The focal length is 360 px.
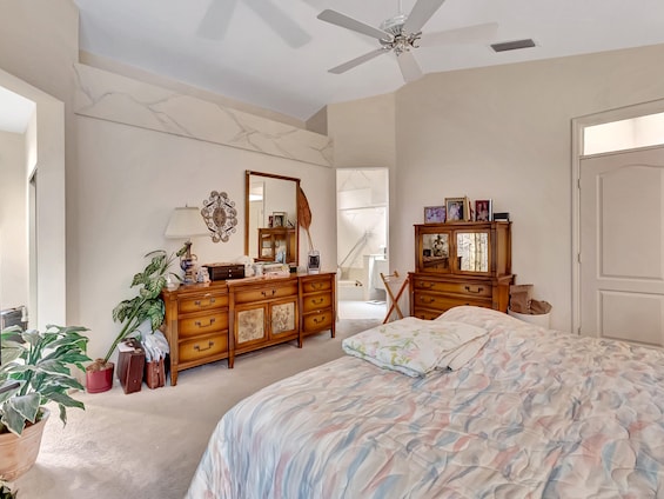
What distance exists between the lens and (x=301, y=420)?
3.72 ft

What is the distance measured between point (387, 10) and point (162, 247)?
9.44ft

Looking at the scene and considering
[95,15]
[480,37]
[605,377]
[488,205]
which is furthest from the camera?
[488,205]

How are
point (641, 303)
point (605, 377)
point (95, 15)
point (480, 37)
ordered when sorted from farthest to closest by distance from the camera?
1. point (641, 303)
2. point (95, 15)
3. point (480, 37)
4. point (605, 377)

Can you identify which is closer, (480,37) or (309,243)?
(480,37)

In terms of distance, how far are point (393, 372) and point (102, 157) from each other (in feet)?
9.33

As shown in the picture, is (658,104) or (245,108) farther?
(245,108)

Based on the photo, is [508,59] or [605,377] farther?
[508,59]

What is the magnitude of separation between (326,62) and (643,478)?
398cm

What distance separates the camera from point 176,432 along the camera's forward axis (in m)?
2.19

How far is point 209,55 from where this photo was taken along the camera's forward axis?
3.45m

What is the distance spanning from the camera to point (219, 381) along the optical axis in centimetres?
297

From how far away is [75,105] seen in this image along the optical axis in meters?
2.69

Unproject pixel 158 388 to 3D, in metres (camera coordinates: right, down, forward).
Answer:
(-1.39, 1.11, 2.80)

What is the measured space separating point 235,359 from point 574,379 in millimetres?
2834

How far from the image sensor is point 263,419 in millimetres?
1191

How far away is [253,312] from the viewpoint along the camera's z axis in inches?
136

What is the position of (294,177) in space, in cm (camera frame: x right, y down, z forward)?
(-47, -89, 438)

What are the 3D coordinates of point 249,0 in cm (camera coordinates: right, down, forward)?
(-65, -197, 280)

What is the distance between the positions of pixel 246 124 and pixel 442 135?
2.35m

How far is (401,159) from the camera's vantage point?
15.6 feet

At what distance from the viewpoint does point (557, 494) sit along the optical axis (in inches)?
32.8

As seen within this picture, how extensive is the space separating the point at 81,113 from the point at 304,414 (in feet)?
9.60
